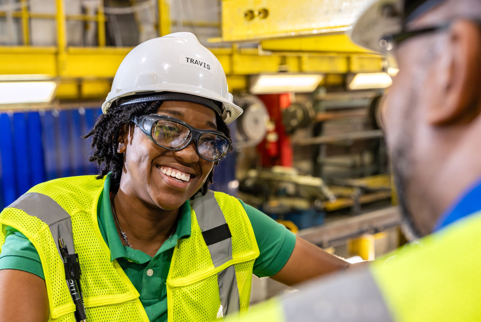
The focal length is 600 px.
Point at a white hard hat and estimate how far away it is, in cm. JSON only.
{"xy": [173, 73], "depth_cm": 118.7}
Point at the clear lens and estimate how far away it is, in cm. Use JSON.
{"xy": [169, 134], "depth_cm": 114.6}
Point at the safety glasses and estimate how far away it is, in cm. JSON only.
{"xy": [183, 135], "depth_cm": 115.2}
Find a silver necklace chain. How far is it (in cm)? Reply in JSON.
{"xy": [125, 235], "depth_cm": 118.5}
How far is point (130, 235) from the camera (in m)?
1.19
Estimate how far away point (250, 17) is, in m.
1.52
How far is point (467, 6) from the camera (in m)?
0.65
